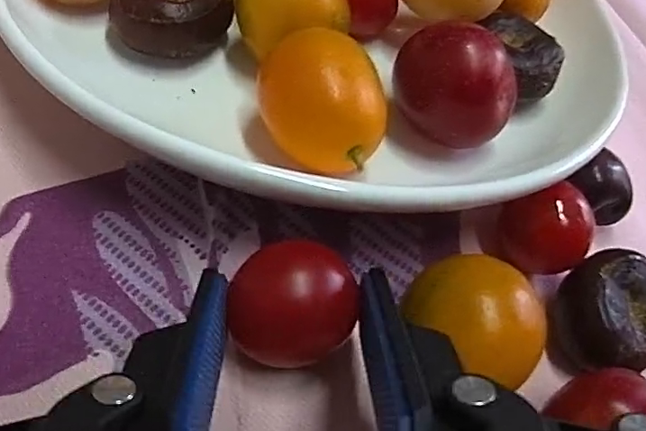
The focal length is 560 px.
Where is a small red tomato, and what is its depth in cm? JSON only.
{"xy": [293, 303], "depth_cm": 11.5}
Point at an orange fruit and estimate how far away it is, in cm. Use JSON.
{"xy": [476, 319], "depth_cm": 11.5}
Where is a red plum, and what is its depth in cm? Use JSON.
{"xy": [615, 405], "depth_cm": 10.0}
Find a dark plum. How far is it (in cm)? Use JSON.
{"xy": [602, 186], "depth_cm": 16.3}
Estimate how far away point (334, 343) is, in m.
0.120
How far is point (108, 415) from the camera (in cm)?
7.2
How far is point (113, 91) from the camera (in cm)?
16.3
